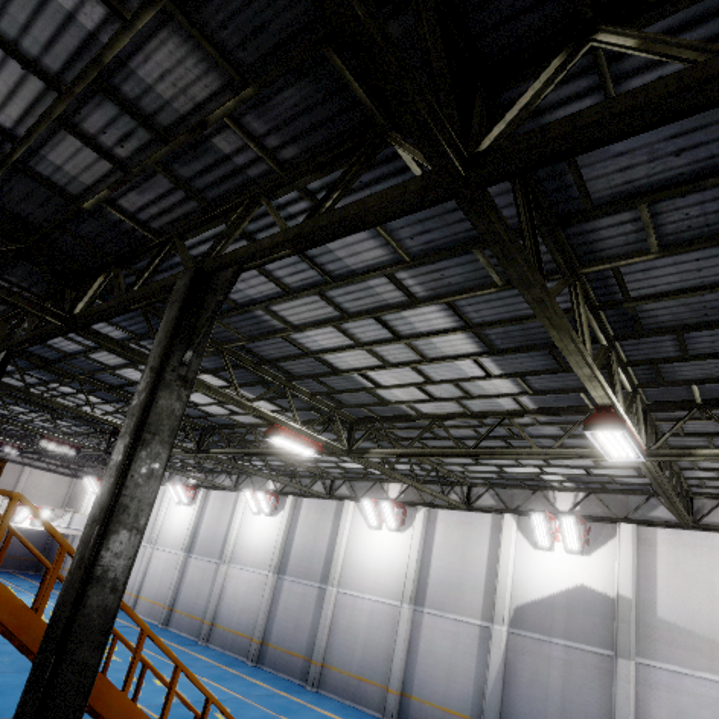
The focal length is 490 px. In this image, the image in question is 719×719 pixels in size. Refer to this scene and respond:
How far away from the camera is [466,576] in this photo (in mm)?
17592

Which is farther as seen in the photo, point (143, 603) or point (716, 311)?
point (143, 603)

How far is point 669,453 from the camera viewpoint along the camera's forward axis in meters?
8.69

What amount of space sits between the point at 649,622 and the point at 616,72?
15.4 meters

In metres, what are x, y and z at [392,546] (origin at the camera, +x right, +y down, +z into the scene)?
(1.43, 8.04, 20.20)

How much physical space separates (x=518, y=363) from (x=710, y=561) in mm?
10311

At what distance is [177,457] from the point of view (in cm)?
2812

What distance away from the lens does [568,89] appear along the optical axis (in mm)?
4292

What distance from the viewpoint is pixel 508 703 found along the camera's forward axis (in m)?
14.8

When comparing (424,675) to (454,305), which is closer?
(454,305)

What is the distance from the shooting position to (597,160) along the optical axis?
483 cm

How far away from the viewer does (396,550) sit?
65.5 ft

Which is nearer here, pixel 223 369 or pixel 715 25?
pixel 715 25

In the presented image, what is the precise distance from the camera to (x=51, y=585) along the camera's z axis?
6.34 m

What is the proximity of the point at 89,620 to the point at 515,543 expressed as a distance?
1560 centimetres

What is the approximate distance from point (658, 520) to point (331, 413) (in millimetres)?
10968

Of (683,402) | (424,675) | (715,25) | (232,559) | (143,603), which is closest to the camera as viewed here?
(715,25)

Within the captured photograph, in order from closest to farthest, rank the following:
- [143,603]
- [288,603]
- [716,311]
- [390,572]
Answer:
[716,311]
[390,572]
[288,603]
[143,603]

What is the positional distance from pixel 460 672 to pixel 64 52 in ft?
62.2

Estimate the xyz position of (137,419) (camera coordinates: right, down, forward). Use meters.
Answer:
(-2.31, 0.65, 5.21)

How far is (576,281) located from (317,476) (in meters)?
18.9

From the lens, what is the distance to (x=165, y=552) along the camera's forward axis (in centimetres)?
3009

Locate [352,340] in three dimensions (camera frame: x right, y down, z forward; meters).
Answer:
(-0.11, -0.33, 9.41)
